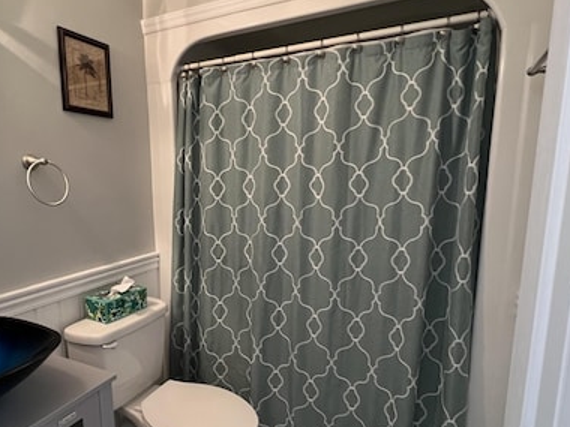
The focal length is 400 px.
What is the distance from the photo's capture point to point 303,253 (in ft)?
5.55

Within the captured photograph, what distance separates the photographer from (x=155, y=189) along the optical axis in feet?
6.34

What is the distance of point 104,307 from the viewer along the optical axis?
1463 millimetres

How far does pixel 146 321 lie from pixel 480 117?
1433mm

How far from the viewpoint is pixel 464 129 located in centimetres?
151

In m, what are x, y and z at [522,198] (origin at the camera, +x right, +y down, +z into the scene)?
(0.74, -0.04, 1.41)

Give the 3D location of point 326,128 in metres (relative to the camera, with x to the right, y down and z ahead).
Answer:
(0.14, -0.32, 1.63)

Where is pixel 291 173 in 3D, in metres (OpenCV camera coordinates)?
(0.01, -0.16, 1.69)

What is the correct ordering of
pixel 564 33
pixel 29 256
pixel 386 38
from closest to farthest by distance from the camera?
pixel 564 33 → pixel 29 256 → pixel 386 38

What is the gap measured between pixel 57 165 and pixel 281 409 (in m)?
1.41

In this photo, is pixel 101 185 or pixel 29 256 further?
pixel 101 185

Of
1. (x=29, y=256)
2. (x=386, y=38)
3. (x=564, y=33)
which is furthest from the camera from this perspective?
(x=386, y=38)

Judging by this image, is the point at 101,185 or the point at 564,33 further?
the point at 101,185

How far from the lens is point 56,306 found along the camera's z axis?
141 centimetres

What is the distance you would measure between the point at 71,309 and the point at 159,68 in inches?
45.1

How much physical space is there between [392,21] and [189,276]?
5.65 ft

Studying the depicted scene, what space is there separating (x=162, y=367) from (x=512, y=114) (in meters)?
1.69

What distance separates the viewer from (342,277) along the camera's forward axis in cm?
165

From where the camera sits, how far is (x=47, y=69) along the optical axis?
1.40m

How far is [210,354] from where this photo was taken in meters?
1.87

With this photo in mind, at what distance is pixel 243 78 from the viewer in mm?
1753

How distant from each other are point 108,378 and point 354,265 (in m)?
0.99

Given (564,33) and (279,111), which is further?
(279,111)
